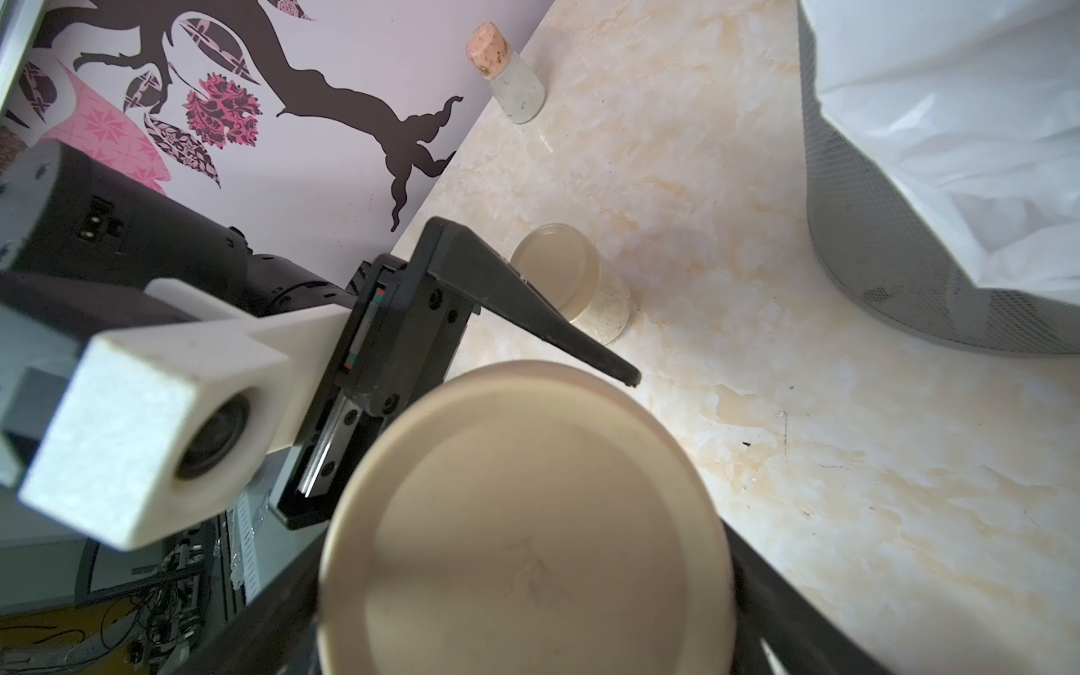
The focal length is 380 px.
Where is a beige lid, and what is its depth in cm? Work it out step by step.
Location: (526, 544)
Edges: (332, 518), (718, 518)
Apparent size = 718 - 332 = 386 px
Real size ≈ 7.6 cm
Depth = focal length × real size / apparent size = 380 × 7.6 / 386 = 7.5 cm
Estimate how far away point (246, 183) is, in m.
0.550
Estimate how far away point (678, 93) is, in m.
0.427
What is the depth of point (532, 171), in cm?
52.6
